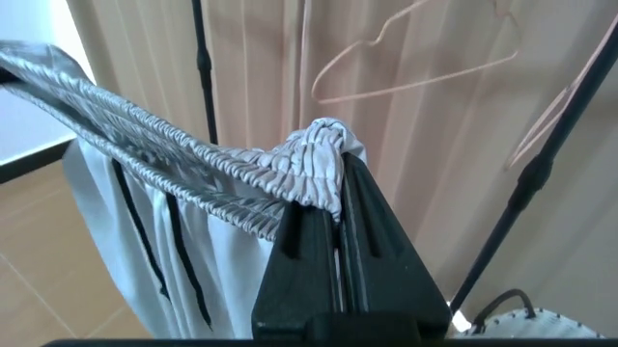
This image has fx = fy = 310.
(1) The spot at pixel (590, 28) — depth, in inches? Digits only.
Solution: 22.5
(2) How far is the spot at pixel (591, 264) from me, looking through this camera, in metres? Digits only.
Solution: 0.812
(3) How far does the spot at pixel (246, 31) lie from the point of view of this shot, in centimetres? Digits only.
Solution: 87.1
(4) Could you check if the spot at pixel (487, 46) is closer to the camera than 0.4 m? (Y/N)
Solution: N
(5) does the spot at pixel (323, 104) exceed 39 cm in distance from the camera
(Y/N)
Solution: Y
